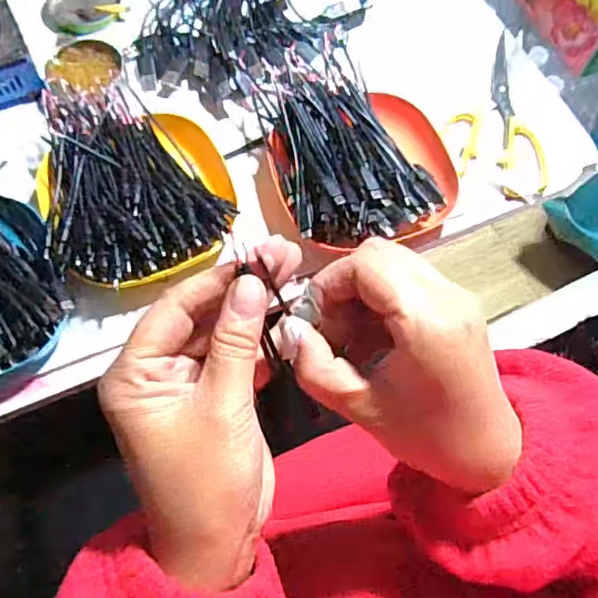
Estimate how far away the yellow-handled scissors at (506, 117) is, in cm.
50.4
